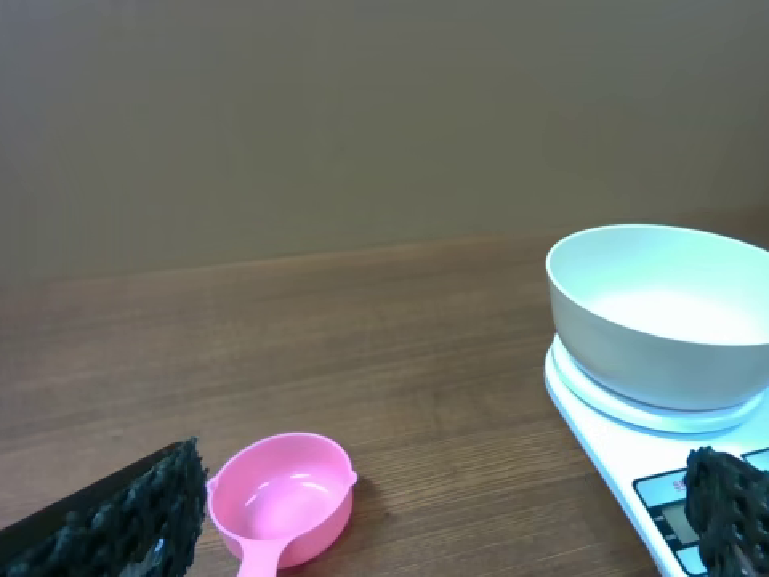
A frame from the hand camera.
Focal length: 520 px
can u tell if the white bowl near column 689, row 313 is left or right of gripper
Answer: Right, as far as I can tell.
What's the image-vertical offset of the pink scoop from the gripper's line in the wrist camera (centimetres)?
Answer: Estimate: 16.5 centimeters down.
How far apart sideways are the gripper tips and the pink scoop, and in what direction (centimetres)?
Answer: 10.2 centimeters left or so.
my fingertips and the scale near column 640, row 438, less than 50 centimeters apart? Answer yes or no.
Answer: Yes
Along the approach direction, how far must the gripper still advance to reach the white bowl (centimetres)?
Answer: 27.8 centimeters ahead.
camera to the pink scoop distance pls
Answer in centimetres.
Answer: Somewhere near 30.1 centimeters.
